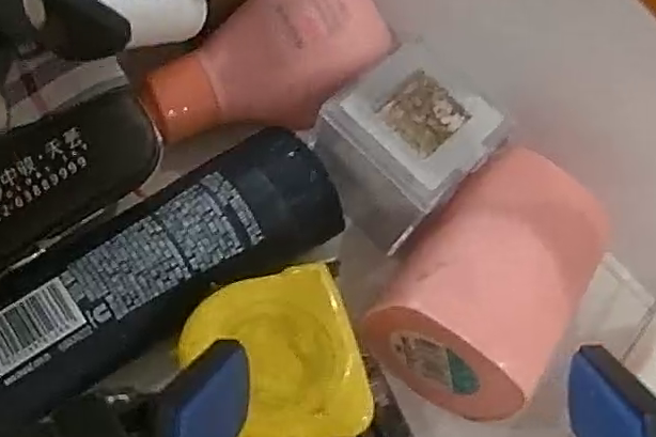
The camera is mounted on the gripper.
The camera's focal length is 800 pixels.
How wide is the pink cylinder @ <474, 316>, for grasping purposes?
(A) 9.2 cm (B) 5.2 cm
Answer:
(B)
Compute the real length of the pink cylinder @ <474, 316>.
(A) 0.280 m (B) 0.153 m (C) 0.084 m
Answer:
(C)
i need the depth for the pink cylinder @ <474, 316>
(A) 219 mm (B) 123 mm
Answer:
(A)
